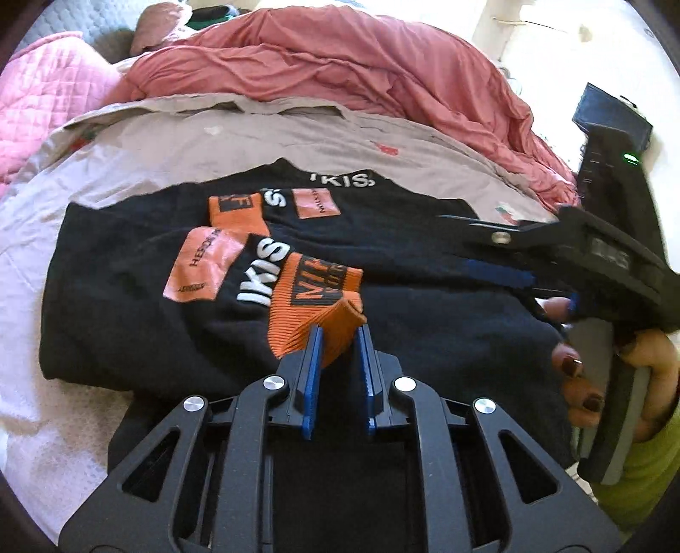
Is the pale sheet at pixel (212, 144) farther from the camera than the surface at (257, 208), or is it the other way around? Tell me briefly.

The pale sheet at pixel (212, 144), by depth.

Please tell me whether the crumpled red-pink duvet at pixel (361, 64) or the black sweatshirt at pixel (425, 319) is farther from the camera. Tell me briefly.

The crumpled red-pink duvet is further away.

the surface at (332, 101) further from lens than the surface at (492, 218)

yes

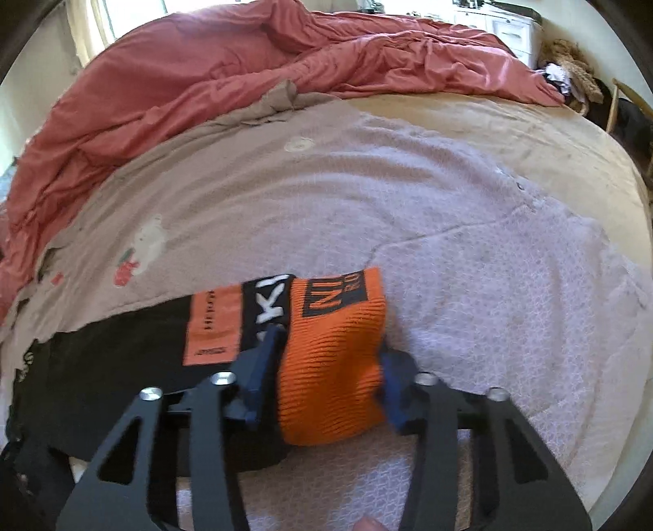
Is the rumpled salmon duvet at pixel (244, 61) farther from the camera than the bed at pixel (509, 266), or is it the other way around? Tell me briefly.

The rumpled salmon duvet, by depth.

Please tell me whether the surface at (181, 412) or the surface at (481, 207) is farther from the camera. Tell me briefly.

The surface at (481, 207) is further away.

the surface at (220, 190) further from lens than the surface at (454, 355)

yes

